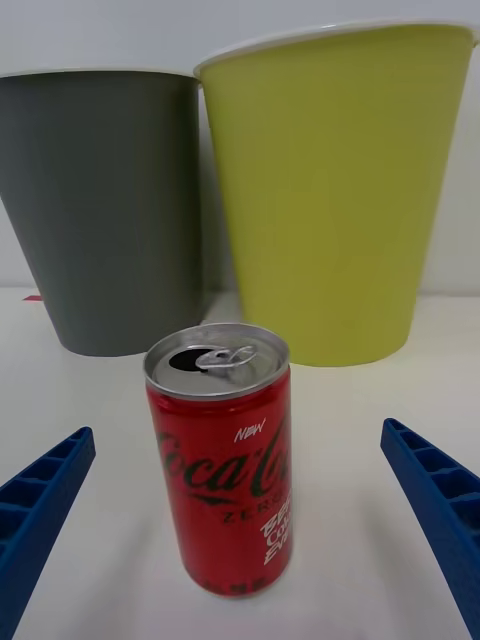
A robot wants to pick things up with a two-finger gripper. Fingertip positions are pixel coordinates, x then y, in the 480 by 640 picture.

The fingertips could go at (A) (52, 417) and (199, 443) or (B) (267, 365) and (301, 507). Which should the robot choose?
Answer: B

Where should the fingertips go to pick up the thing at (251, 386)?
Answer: [[125, 434], [317, 412]]

